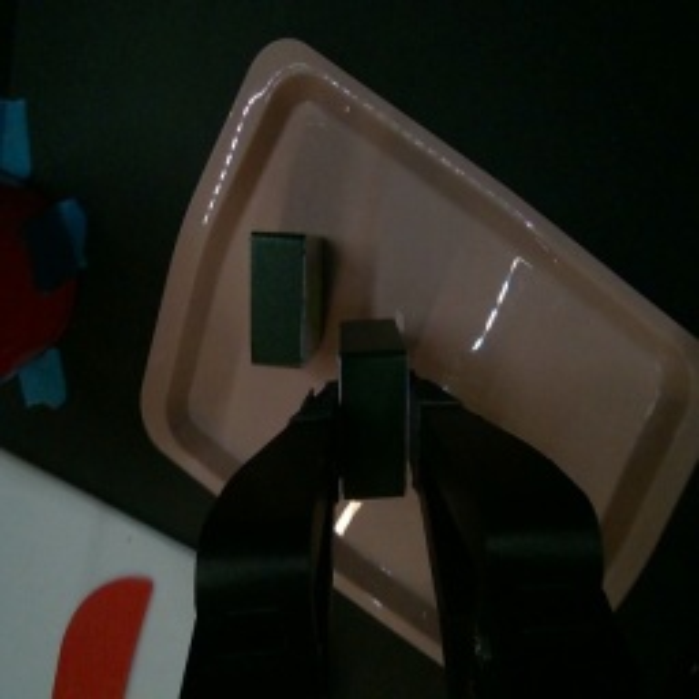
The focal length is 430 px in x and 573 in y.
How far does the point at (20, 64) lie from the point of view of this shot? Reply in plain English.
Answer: From the viewpoint of this photo, the point at (20, 64) is 0.186 m away.
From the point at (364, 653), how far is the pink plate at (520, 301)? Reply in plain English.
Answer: The point at (364, 653) and the pink plate at (520, 301) sit about 0.146 m from each other.
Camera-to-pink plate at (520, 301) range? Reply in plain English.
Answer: Seen from the camera, the pink plate at (520, 301) lies at a depth of 0.177 m.
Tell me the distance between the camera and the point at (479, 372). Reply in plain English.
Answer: The point at (479, 372) lies at roughly 0.182 m from the camera.
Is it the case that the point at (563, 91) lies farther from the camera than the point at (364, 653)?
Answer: no
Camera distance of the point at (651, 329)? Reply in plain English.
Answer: The distance between the lens and the point at (651, 329) is 0.166 m.
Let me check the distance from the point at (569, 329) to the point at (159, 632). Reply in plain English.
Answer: distance from the point at (569, 329) to the point at (159, 632) is roughly 0.227 m
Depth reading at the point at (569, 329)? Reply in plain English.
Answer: The photo places the point at (569, 329) at a depth of 0.176 m.
